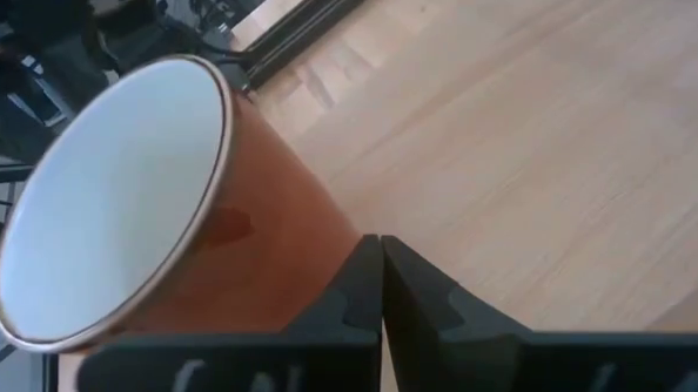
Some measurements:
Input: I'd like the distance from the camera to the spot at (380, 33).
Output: 492 millimetres
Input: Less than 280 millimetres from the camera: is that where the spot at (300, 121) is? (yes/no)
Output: no
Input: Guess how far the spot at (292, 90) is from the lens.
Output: 521 millimetres
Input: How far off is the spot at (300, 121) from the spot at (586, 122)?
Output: 360 millimetres
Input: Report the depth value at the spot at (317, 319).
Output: 61 millimetres
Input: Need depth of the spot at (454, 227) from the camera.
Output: 180 millimetres
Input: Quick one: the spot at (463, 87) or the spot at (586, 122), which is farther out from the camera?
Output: the spot at (463, 87)
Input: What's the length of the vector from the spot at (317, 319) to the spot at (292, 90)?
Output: 494 millimetres
